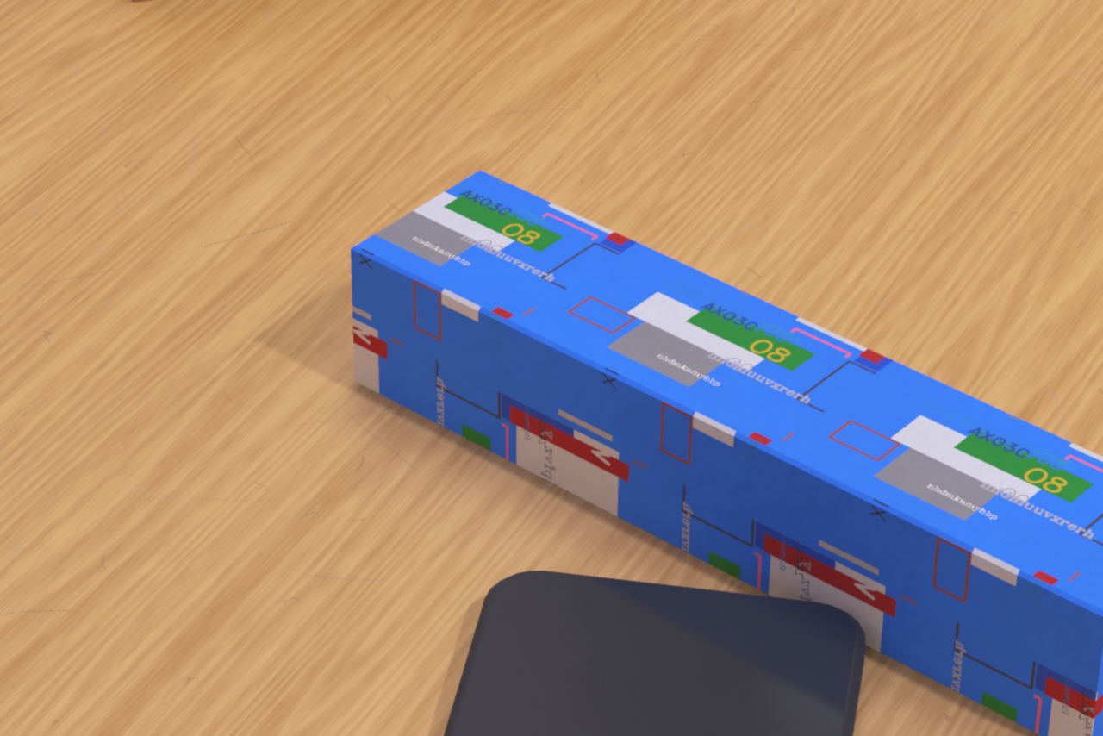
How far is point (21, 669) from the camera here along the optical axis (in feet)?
2.22

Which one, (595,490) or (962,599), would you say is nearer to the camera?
(962,599)

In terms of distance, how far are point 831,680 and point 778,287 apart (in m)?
0.15

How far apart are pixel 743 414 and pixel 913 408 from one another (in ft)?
0.11

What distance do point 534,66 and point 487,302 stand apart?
16.5cm

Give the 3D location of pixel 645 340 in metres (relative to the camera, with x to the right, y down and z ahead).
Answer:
(0.019, -0.006, 0.707)

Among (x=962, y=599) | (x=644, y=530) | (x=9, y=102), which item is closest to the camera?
(x=962, y=599)

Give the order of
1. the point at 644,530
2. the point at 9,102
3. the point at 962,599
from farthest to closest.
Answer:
the point at 9,102 → the point at 644,530 → the point at 962,599

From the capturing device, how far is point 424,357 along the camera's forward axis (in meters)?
0.73

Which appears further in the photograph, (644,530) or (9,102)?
(9,102)

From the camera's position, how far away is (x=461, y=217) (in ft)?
2.44

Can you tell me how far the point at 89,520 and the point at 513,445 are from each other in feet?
0.30

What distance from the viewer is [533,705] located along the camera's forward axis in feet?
2.15

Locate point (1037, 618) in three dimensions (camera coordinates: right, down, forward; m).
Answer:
(0.092, 0.047, 0.648)

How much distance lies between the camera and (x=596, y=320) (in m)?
0.71

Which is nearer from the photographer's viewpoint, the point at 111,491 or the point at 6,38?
the point at 111,491

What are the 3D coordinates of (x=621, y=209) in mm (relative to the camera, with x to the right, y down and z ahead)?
(17, -37, 815)

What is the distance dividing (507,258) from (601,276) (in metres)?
0.02

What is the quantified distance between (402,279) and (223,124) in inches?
5.25

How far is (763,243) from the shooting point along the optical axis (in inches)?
31.65

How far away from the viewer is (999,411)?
68.8 centimetres

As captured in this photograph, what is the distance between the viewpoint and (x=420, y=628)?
68.7 cm

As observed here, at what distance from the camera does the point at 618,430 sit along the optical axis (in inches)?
27.71
